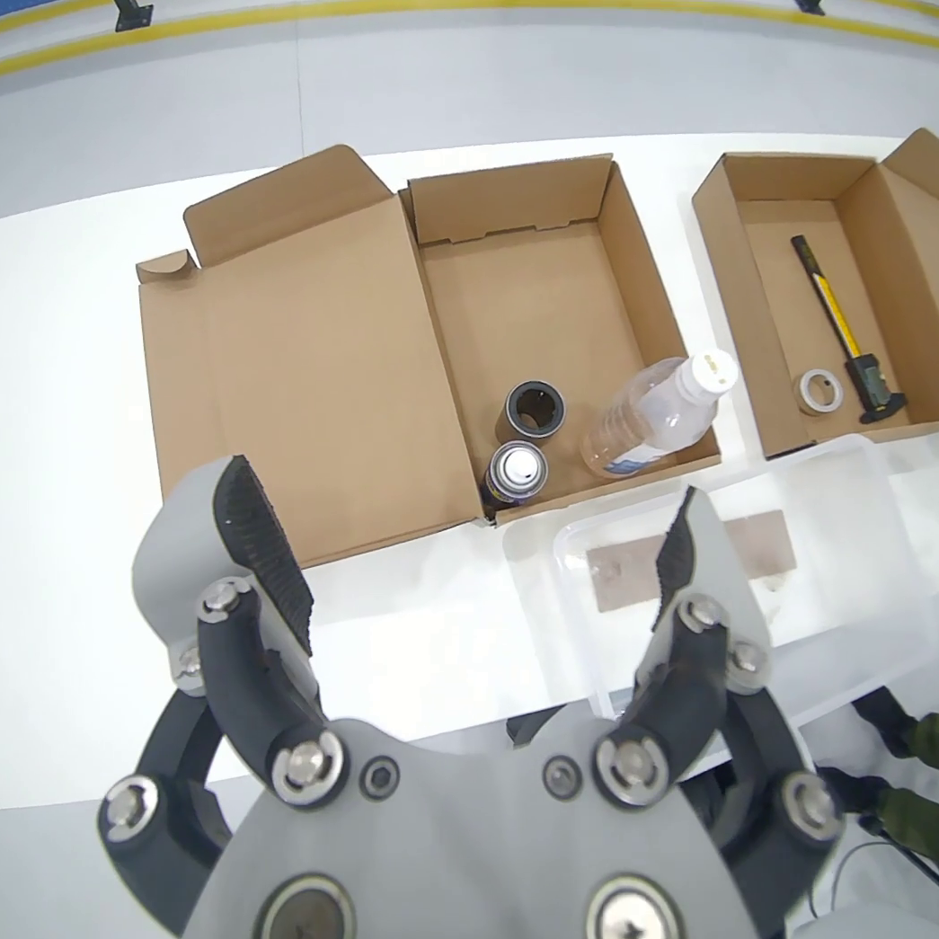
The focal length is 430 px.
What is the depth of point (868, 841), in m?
1.060
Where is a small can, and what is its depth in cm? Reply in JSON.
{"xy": [514, 479], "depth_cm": 31.5}
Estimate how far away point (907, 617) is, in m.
0.389
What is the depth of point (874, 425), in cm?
46.7
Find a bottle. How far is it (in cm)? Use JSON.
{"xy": [666, 410], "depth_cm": 28.2}
